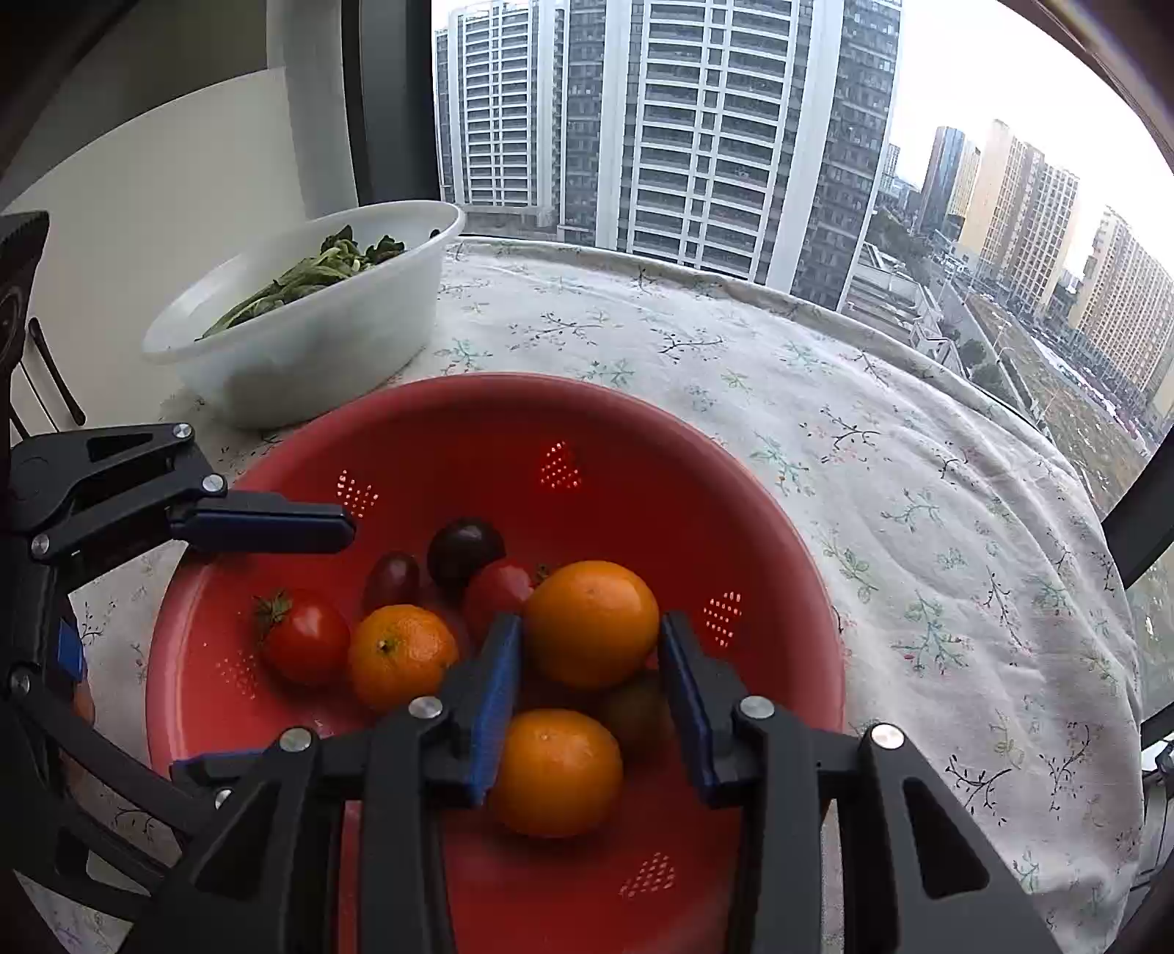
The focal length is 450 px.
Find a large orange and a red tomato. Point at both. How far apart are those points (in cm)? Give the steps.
Large orange: pixel (593, 617), depth ≈ 10.6 cm
Red tomato: pixel (303, 630), depth ≈ 11.4 cm
Difference in the image plane ≈ 8.9 cm
Depth difference = 11.4 - 10.6 = 0.8 cm
Distance = sqrt(difference in the image plane^2 + depth difference^2) = sqrt(8.9^2 + 0.8^2) = 8.9 cm
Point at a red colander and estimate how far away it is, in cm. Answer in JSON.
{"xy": [580, 472], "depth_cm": 16.0}
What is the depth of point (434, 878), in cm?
4.3
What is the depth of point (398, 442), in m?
0.15
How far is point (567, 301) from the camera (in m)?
0.31
